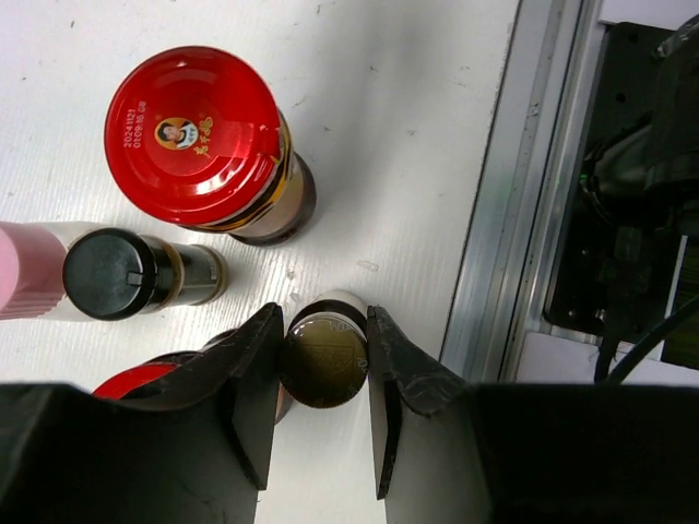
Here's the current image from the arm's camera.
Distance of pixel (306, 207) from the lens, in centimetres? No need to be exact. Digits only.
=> 26
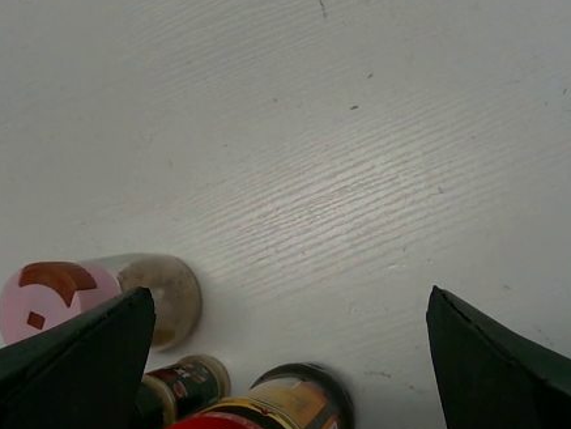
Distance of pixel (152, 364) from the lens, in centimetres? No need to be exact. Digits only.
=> 34
